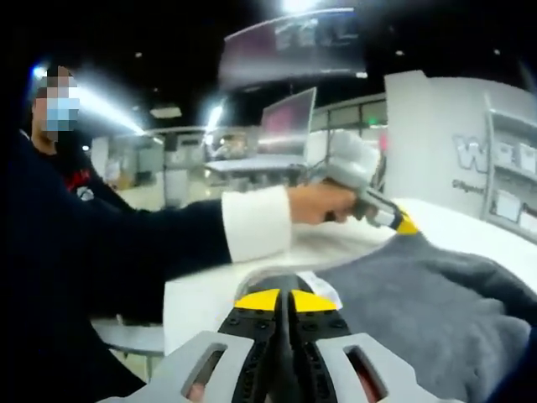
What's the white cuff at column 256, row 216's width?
8.3 centimeters

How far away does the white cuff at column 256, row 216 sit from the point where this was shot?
21.7 centimeters

